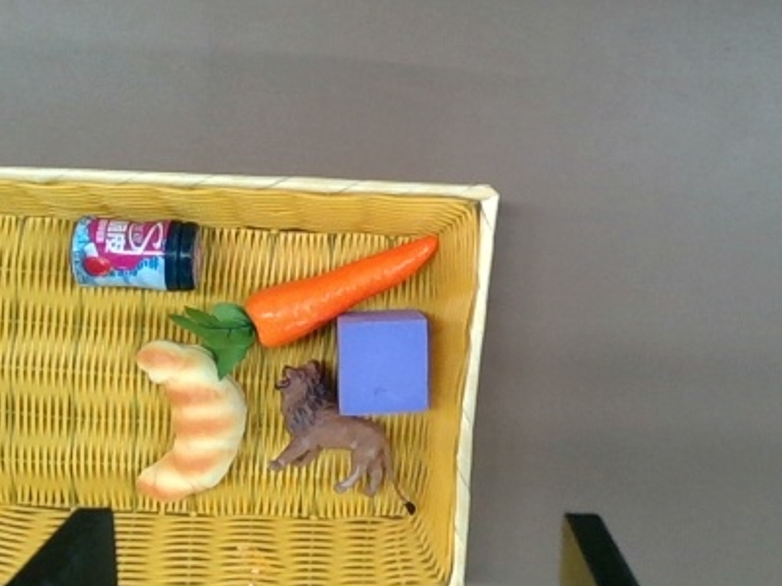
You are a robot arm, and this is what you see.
**how far forward must the claw go to be level with the purple block**
roughly 33.5 centimeters

**Compute the lateral displacement of the purple block from the center of the fingertips.**
right: 0.4 centimeters

